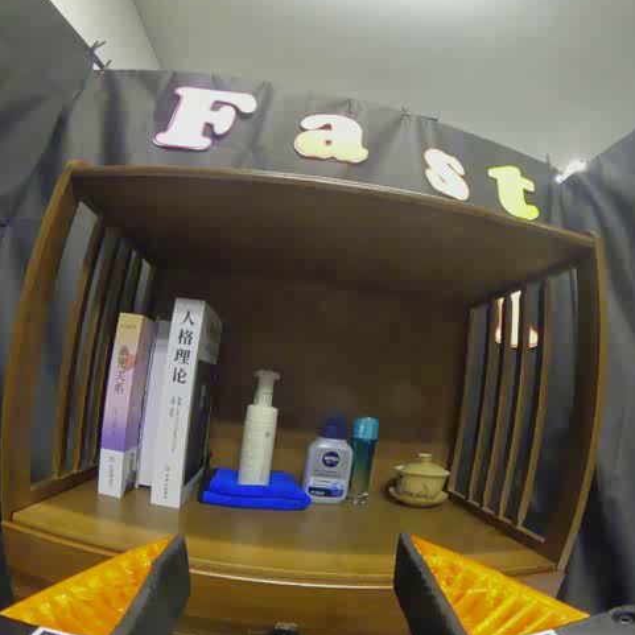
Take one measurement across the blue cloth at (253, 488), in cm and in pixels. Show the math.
True size ≈ 12.0 cm
Opposite edges: (207, 486), (304, 492)
Size in pixels = √((304 − 207)² + (492 − 486)²) = 97 px
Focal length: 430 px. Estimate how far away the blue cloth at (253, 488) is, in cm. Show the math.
Depth = focal length × true size ÷ size in pixels = 430 × 12.0 ÷ 97 = 53.2 cm
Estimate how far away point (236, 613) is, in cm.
30.5
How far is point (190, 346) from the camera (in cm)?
46.9
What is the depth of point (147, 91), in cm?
101.9
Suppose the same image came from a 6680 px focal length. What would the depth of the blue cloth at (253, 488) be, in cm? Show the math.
Depth = focal length × true size ÷ size in pixels = 6680 × 12.0 ÷ 97 = 826.4 cm
